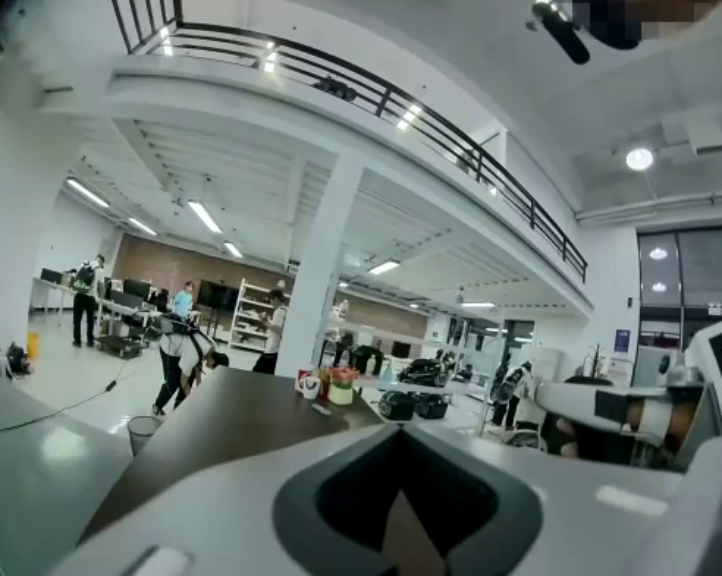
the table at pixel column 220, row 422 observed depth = 0.56 m
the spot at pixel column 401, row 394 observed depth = 1.91 m
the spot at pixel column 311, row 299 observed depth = 1.41 m
